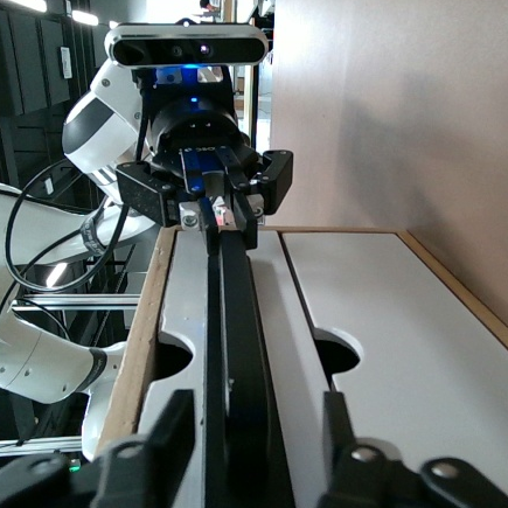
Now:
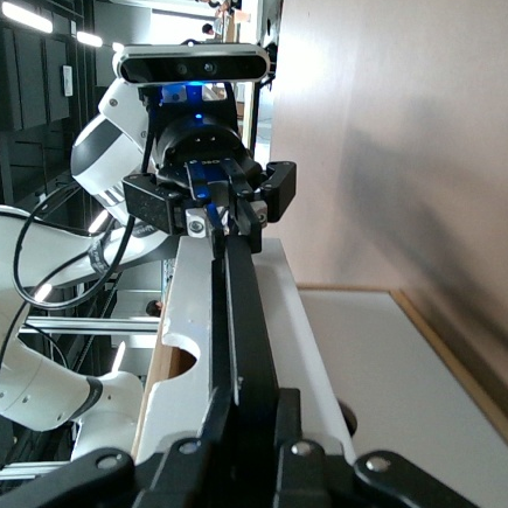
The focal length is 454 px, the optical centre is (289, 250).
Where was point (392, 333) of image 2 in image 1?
[399, 270]
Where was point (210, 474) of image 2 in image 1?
on the gripper
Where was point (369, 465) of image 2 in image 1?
on the gripper
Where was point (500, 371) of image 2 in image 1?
out of view
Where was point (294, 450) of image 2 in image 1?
on the gripper
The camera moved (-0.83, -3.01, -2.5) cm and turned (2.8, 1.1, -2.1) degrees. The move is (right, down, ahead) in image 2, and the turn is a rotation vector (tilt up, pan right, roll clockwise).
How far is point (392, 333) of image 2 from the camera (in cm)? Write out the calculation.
Same point in image 1: (399, 270)
Lens distortion: small
Corrected for the turn = (399, 270) rotated by (-2.8, -1.1, 2.1) degrees = (389, 296)
Shift in y = 296 - 333 = -37 px
Pixels from centre = 296 - 250 = 46 px
Depth = (focal length × move down - pixels from centre × move ahead) / shift = (454 × (-3.01) - 46 × (-2.5)) / (-37) = (-1366.54 - (-115)) / (-37) = -1251.54 / (-37) = 33.8 cm
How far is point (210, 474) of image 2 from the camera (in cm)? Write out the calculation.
Same point in image 1: it moves with the camera, so can't triangulate
Depth ≈ 11.3 cm
